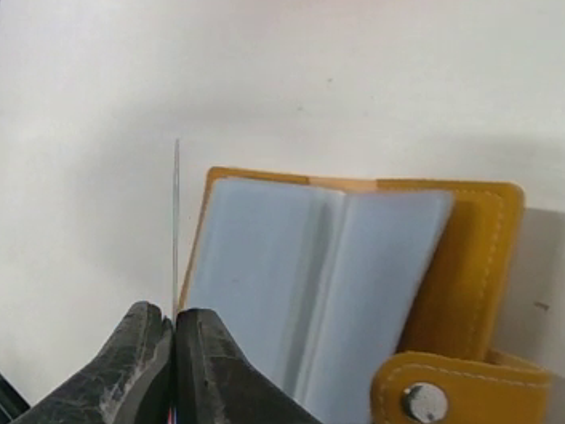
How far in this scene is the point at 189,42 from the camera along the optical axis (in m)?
0.351

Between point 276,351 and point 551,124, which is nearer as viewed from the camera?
point 551,124

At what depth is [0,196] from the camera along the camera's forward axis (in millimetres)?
523

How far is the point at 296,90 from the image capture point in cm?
28.1

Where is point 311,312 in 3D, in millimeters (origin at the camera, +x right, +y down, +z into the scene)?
(9, 35, 243)

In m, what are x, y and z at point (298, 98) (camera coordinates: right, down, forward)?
(0.005, -0.045, 0.279)

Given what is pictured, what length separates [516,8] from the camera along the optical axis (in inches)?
8.46

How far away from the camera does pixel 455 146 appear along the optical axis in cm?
22.1

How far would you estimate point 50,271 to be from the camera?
0.426 m

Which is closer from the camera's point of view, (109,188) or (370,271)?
(370,271)

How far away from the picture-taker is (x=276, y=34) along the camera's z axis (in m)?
0.298

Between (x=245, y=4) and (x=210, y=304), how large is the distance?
0.139m

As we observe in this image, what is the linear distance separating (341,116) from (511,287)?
0.093 meters

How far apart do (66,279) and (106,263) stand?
0.160 ft

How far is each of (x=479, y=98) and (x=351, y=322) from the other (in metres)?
0.079

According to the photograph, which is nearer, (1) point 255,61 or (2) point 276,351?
(2) point 276,351

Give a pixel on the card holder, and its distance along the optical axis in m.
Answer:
(328, 277), 0.240 m

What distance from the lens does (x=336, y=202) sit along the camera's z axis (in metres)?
0.245
